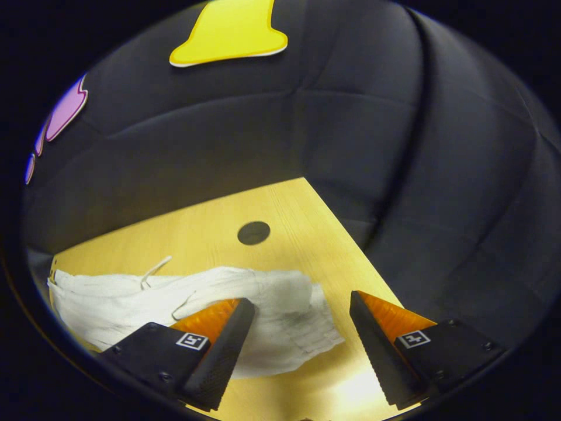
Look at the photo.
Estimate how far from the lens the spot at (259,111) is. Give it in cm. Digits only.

25.0

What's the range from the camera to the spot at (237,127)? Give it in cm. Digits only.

26.5

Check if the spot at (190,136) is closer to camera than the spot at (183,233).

yes

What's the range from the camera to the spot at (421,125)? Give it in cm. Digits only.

28.3

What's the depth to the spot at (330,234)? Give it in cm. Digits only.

27.0

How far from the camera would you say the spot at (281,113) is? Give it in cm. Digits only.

26.2

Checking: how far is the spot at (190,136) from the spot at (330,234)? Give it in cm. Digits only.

28.0

